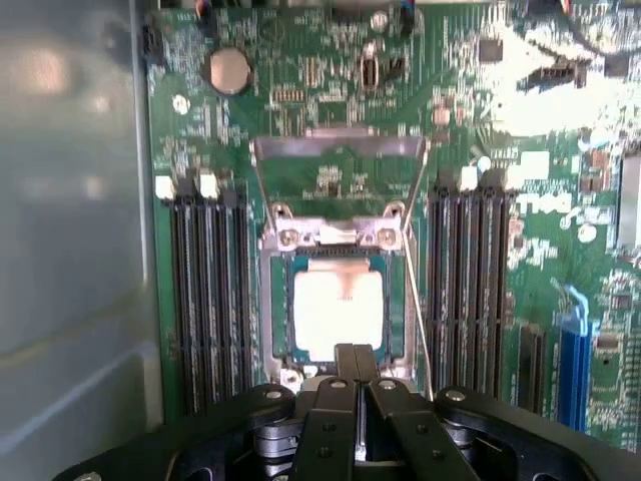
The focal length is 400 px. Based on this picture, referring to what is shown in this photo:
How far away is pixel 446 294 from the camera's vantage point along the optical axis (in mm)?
190

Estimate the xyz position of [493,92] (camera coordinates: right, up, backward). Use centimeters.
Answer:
(8.1, 7.1, -18.3)

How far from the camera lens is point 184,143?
0.190 meters

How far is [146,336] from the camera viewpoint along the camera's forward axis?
192 mm

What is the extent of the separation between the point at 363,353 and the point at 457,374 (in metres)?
0.079

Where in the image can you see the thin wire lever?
[416,301]

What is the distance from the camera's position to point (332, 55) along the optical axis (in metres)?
0.183

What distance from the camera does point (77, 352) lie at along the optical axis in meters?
0.140

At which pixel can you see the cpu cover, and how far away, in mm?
(336,236), 186 mm

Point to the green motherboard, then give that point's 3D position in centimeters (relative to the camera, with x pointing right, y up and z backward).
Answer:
(332,91), at (0.6, 7.2, -18.5)

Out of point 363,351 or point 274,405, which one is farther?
point 363,351

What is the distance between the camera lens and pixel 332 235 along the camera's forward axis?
0.612 feet

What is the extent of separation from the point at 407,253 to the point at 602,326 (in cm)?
10.5

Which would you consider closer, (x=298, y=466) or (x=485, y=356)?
(x=298, y=466)

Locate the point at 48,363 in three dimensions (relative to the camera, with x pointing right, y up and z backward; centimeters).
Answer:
(-8.8, -3.8, -12.6)

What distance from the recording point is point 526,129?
0.184 metres

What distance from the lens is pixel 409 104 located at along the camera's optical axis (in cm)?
18.4

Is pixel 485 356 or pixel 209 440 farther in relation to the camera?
pixel 485 356

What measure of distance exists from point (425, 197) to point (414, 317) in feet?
0.190

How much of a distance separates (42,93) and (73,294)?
0.218ft
